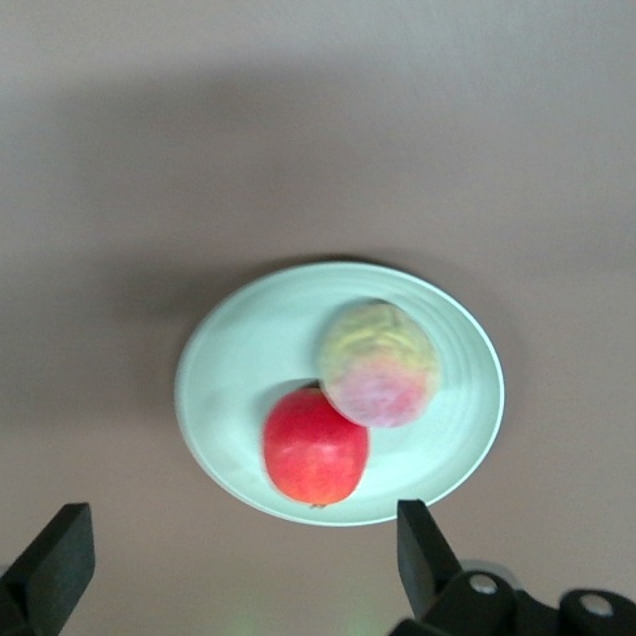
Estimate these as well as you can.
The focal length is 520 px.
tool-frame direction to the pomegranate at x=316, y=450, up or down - Down
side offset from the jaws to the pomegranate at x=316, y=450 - Right: 3.6cm
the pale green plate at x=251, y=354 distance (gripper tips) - 21.0cm
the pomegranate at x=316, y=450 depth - 33.1cm
